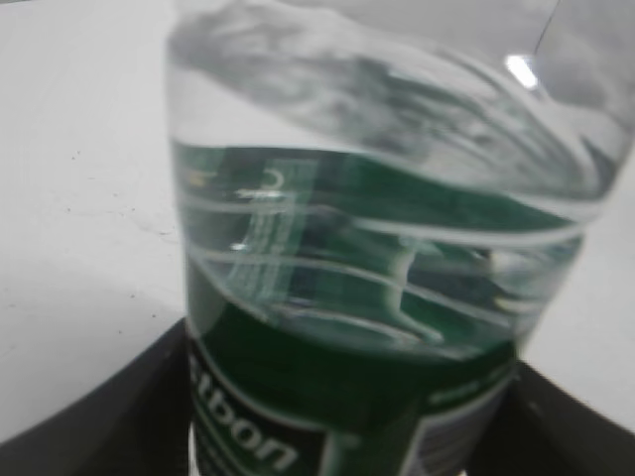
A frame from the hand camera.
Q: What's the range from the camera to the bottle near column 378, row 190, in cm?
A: The bottle lies at roughly 25.2 centimeters from the camera.
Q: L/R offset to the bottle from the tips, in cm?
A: Relative to the jaws, the side-to-side position of the bottle is 2.8 centimeters right.
